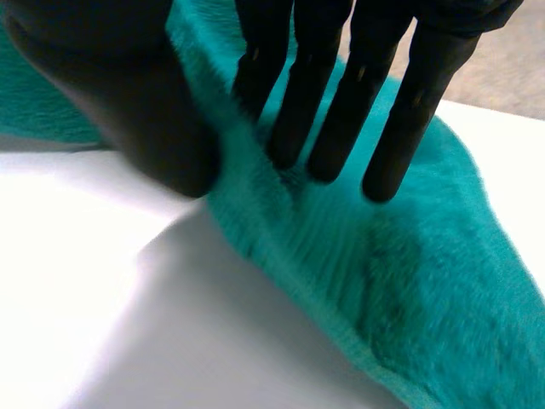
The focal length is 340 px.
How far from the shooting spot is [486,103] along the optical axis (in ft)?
2.003

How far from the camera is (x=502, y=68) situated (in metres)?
0.581

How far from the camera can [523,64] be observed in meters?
0.569

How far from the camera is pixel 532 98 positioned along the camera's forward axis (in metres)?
0.584
